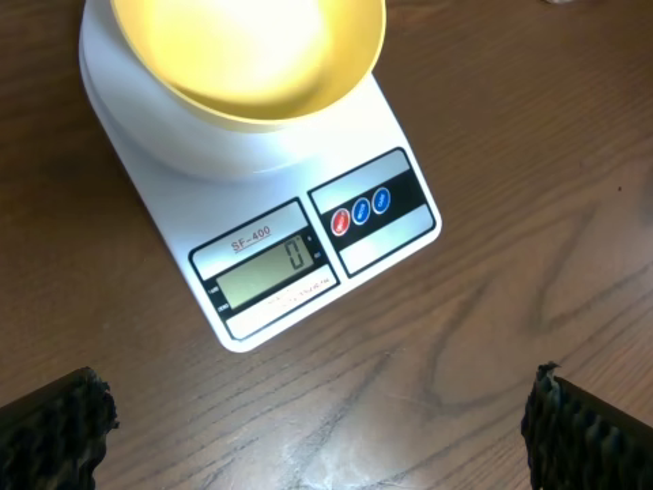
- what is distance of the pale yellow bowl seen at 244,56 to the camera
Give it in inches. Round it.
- 9 inches
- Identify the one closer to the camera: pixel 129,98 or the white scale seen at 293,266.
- pixel 129,98
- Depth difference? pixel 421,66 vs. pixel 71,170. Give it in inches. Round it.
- 3 inches
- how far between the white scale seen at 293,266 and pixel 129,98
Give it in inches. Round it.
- 5 inches
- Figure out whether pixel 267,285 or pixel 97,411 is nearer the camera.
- pixel 97,411
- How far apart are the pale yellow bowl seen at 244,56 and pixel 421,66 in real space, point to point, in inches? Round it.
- 5 inches
